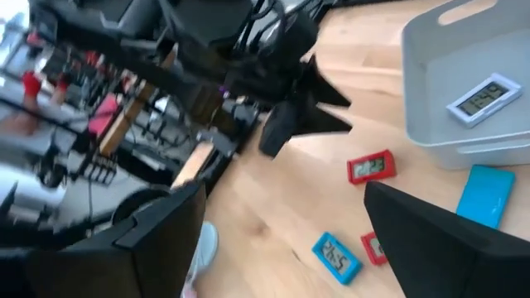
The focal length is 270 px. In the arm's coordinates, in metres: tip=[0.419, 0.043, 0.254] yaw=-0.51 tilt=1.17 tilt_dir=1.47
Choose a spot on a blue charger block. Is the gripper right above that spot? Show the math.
Blue charger block: at (490, 181)
Going straight down, the gripper lands at: (459, 284)
Offset right in the image ~ 0.065 m
Offset up in the image ~ 0.085 m
Image right, in the arm's axes = (cos(yaw), sin(yaw)) = (cos(-0.51), sin(-0.51)) = (0.873, -0.488)
Image up, in the arm's axes = (-sin(yaw), cos(yaw)) = (0.488, 0.873)
Move = offset right * image right + offset up * image up = 0.065 * (0.873, -0.488) + 0.085 * (0.488, 0.873) = (0.098, 0.042) m
Target = tip + move = (0.419, 0.043) + (0.098, 0.042) = (0.517, 0.085) m
Length of the move = sqrt(0.098**2 + 0.042**2) = 0.107 m
Lined up (within 0.02 m)? 0.107 >= 0.02, so no
